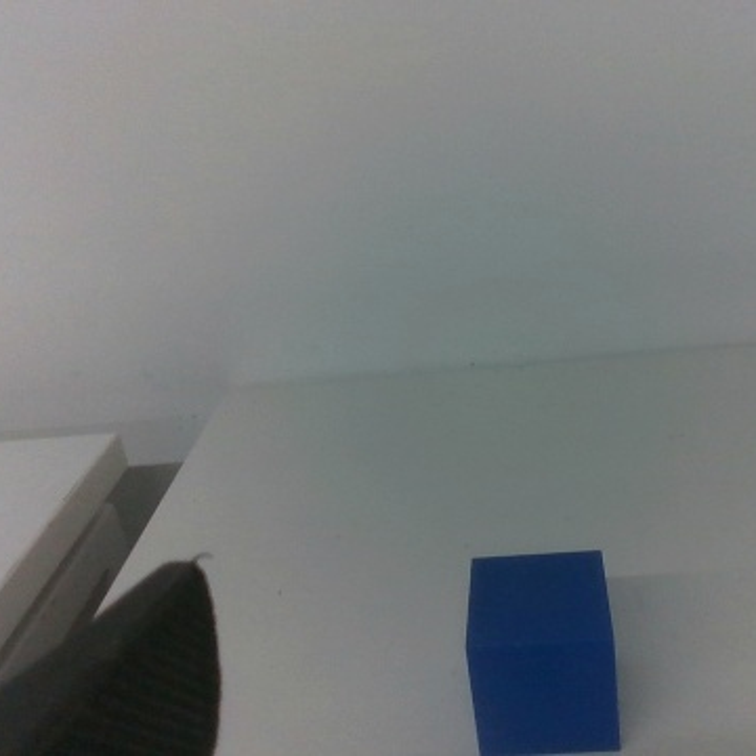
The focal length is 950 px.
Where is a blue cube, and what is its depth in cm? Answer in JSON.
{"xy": [538, 622], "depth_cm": 31.6}
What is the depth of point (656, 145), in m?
0.566
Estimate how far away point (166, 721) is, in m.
0.101
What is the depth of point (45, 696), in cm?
8.4
